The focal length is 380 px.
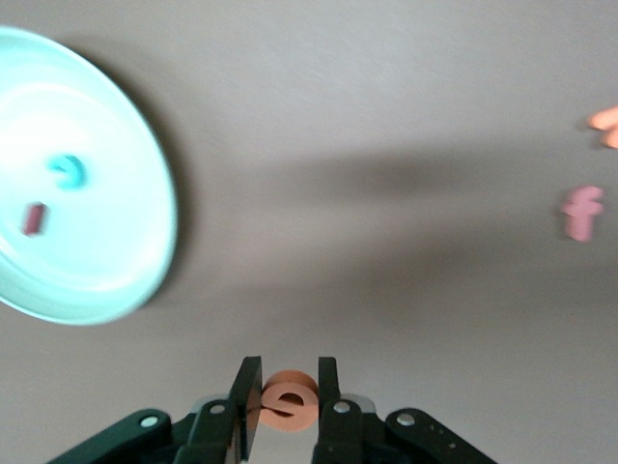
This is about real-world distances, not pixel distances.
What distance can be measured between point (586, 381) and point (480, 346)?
7.8 centimetres

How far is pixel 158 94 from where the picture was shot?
24.1 centimetres

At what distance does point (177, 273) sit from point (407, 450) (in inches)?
8.78

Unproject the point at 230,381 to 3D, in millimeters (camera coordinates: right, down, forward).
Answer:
(-67, 119, 307)

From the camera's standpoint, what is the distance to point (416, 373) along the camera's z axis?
11.01 inches

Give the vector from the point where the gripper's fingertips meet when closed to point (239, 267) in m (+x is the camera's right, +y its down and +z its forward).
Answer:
(-0.042, -0.040, 0.108)

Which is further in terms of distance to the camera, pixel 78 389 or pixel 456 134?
pixel 78 389

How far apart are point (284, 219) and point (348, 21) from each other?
4.97 inches

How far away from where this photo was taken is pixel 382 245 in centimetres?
25.2

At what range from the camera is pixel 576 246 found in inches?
9.22

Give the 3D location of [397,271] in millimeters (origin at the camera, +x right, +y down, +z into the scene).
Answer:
(58, 24, 257)

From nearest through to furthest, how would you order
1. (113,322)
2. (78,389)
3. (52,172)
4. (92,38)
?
(92,38), (52,172), (113,322), (78,389)

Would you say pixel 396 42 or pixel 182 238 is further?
pixel 182 238

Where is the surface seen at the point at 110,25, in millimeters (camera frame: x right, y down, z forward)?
(-126, -132, 232)

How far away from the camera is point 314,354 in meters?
0.287

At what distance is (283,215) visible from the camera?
255mm

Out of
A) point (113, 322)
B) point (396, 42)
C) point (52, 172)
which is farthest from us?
point (113, 322)

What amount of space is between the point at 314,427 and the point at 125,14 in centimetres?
32.7

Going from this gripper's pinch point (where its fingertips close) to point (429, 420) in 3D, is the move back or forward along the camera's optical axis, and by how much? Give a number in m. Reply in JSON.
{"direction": "back", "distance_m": 0.055}

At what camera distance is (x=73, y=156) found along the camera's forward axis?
257 mm

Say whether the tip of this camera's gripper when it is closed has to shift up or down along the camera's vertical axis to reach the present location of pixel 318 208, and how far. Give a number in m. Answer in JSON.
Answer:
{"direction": "up", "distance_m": 0.081}

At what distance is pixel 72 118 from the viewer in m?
0.248

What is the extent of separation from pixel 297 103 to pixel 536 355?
0.237 metres

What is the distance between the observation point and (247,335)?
0.953 feet

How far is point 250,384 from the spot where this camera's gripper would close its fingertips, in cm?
3.1
